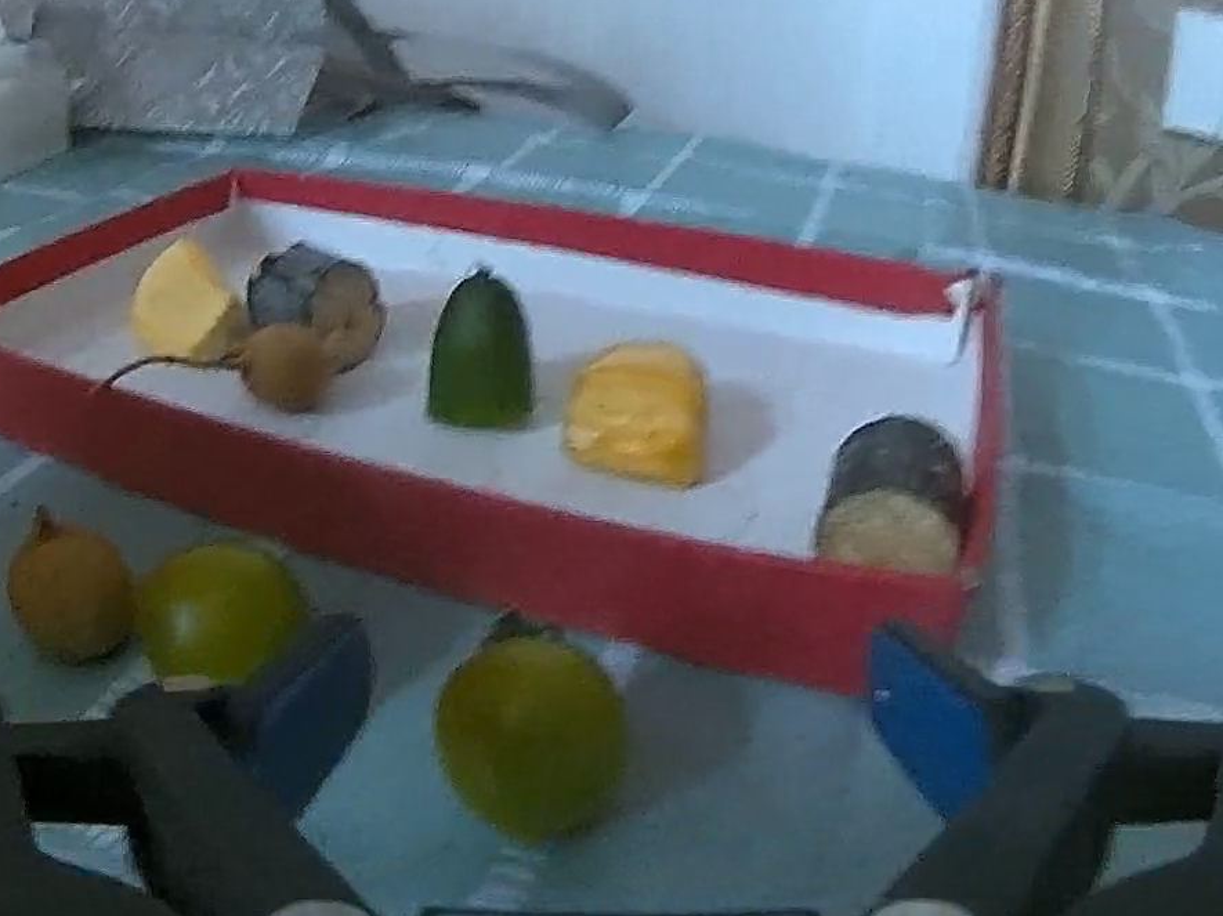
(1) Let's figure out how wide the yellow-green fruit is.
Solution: 3.6 centimetres
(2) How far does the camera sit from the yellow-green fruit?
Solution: 16.2 centimetres
